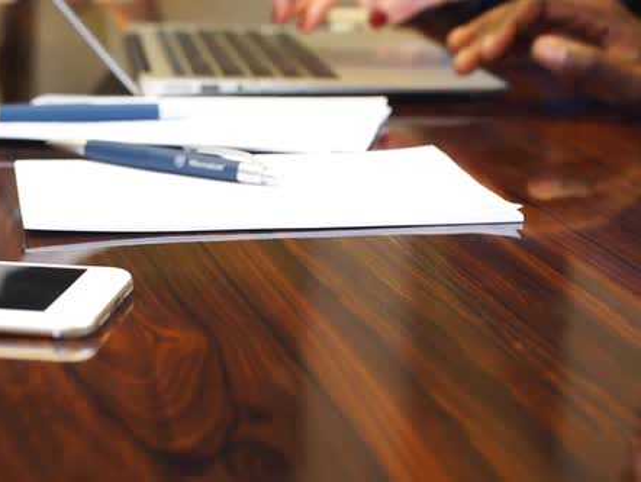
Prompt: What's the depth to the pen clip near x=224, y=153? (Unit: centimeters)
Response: About 80.7 centimeters.

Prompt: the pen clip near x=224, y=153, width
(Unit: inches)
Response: 0.2 inches

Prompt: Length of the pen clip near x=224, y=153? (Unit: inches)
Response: Maybe 1.5 inches.

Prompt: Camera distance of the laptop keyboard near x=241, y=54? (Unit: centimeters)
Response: About 113.2 centimeters.

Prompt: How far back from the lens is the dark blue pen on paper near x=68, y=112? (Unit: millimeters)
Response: Approximately 894 millimeters.

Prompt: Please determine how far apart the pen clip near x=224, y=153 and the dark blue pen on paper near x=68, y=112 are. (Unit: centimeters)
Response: About 12.7 centimeters, straight-line.

